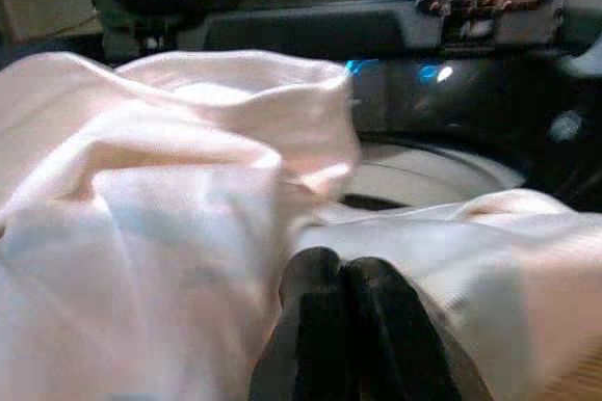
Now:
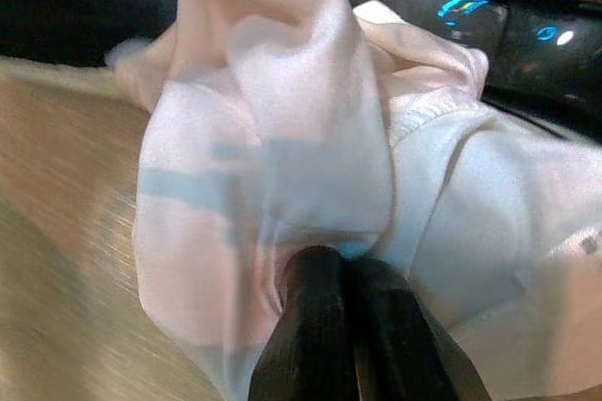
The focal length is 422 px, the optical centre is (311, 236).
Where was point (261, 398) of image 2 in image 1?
on the gripper
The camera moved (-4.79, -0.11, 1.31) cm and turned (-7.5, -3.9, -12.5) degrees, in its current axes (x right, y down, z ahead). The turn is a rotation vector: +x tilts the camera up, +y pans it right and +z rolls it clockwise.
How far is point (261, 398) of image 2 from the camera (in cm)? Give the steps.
In image 1: it moves with the camera, so can't triangulate
Depth ≈ 6.1 cm
